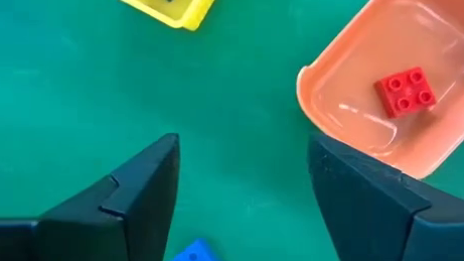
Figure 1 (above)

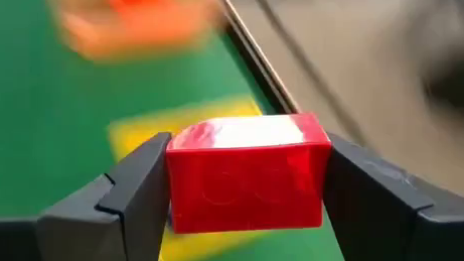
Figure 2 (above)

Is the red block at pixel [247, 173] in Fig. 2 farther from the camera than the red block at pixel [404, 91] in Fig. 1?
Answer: No
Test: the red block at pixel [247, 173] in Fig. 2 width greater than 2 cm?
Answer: Yes
